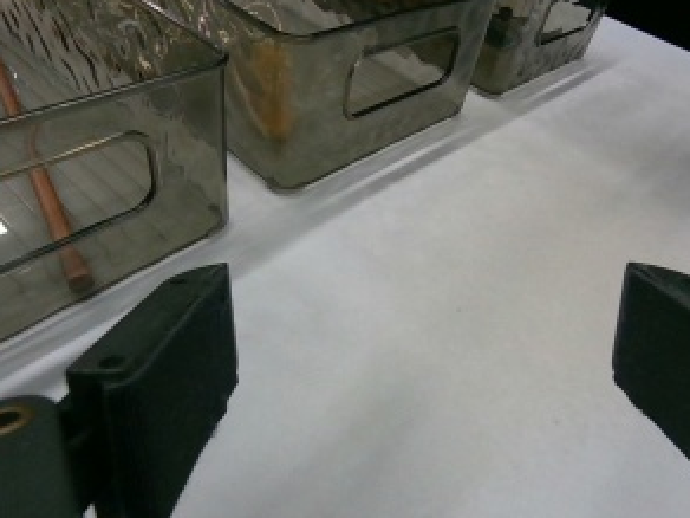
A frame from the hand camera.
In terms of distance to the camera, between point 235,171 and point 280,512 the larger belongs to point 235,171.
The Euclidean distance from point 145,178 to point 506,188 measures 7.3 in.
In this photo, of point 561,296 and point 457,138, the one closer to the camera is point 561,296.
Point 506,188 appears at a camera distance of 10.9 in.
